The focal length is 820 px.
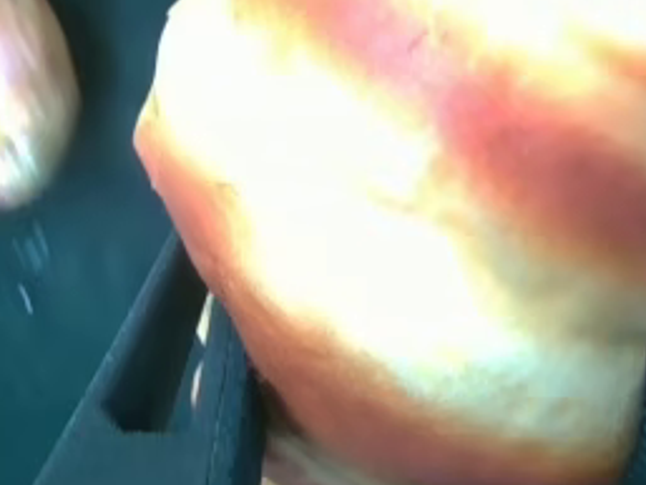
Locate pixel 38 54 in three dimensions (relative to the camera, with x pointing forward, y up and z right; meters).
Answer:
(0.203, 0.046, -0.070)

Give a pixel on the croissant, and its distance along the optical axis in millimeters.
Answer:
[493, 131], 68 millimeters

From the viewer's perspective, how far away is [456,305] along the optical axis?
73 millimetres

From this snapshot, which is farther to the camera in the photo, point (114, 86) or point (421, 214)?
point (114, 86)

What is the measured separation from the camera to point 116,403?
7.8 centimetres

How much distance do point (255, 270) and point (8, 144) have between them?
15.2 centimetres

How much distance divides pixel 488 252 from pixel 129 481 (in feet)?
0.119

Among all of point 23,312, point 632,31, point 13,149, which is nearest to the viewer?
point 632,31

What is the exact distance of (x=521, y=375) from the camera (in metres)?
0.075

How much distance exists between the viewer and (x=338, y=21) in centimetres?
7.0

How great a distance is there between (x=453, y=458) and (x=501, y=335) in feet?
0.046

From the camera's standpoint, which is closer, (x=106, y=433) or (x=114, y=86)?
(x=106, y=433)

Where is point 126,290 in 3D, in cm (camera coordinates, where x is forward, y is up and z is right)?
(25.7, -1.5, -6.0)

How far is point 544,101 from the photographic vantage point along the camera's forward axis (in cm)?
6.7

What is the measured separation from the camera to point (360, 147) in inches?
2.80

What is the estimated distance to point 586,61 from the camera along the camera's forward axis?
0.067 meters

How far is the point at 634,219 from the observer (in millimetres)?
71

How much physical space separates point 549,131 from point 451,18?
0.012 meters
